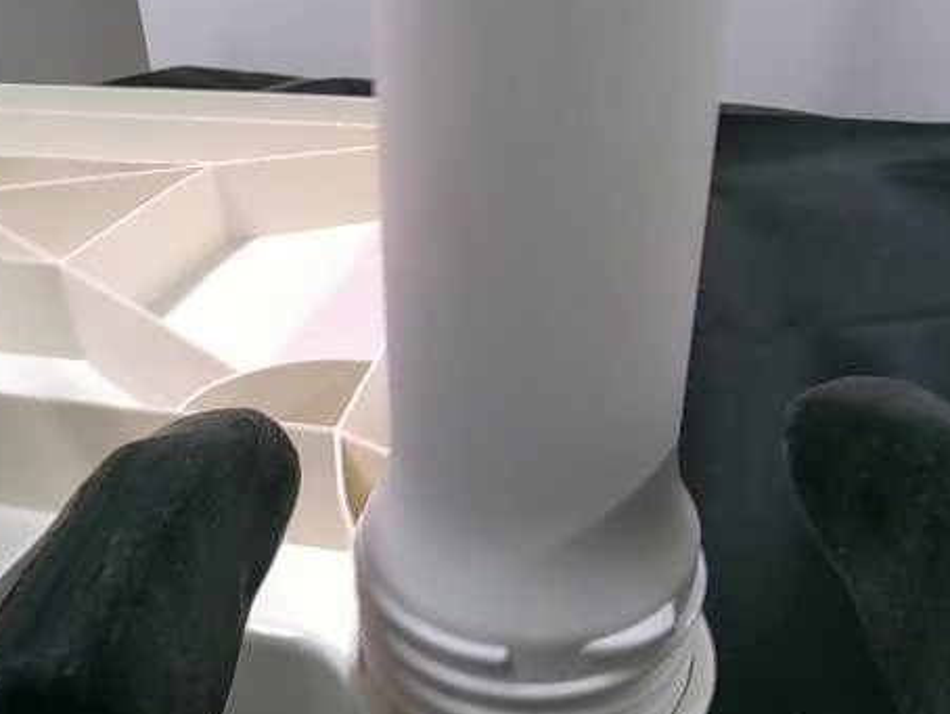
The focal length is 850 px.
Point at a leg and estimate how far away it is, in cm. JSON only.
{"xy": [534, 277], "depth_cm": 7.9}
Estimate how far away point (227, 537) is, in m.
0.080
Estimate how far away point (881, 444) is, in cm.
8.2
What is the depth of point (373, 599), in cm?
10.4
